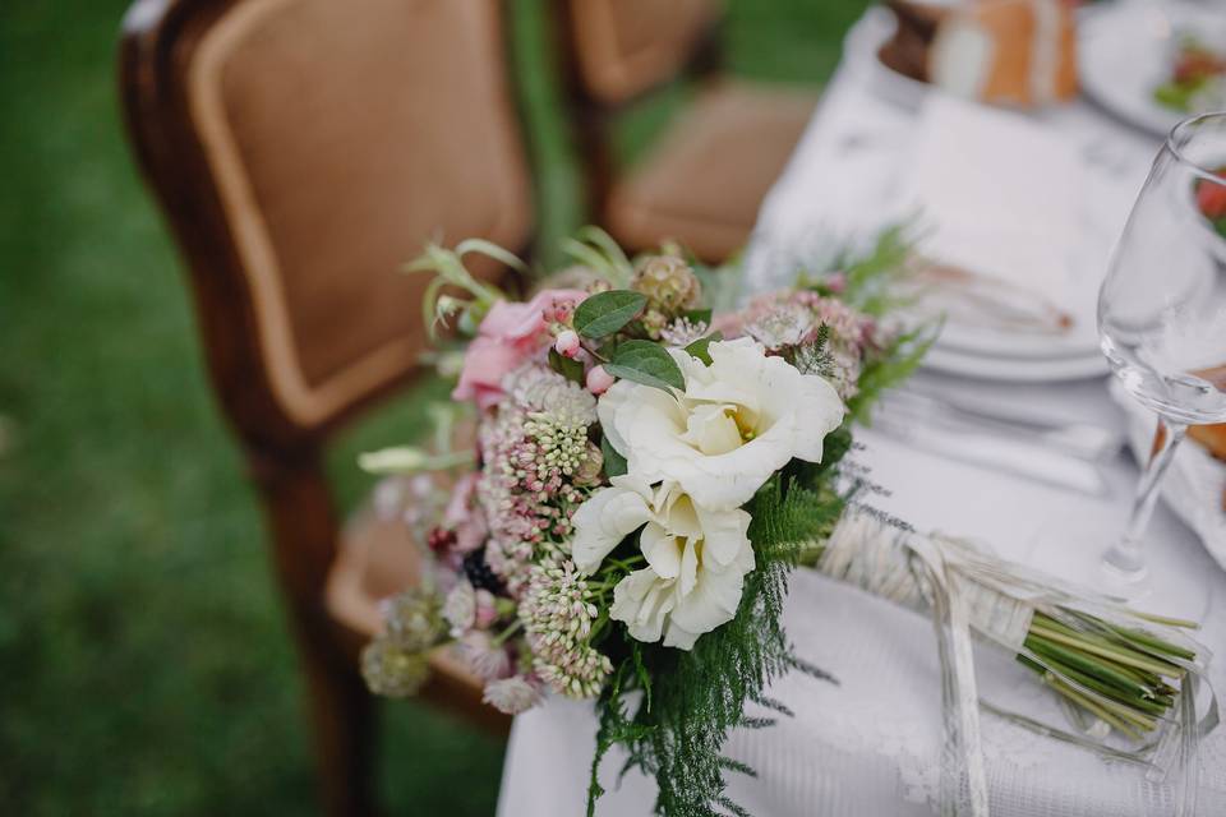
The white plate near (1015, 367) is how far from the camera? about 0.939 m
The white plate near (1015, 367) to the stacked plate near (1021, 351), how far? about 0.012 m
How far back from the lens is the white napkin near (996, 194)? about 1.052 m
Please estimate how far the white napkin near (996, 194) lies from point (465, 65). about 0.578 m
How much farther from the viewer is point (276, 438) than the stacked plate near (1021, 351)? about 0.266 m
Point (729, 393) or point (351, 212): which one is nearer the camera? point (729, 393)
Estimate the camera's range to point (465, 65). about 1.333 m
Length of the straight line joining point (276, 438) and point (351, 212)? about 0.226 m
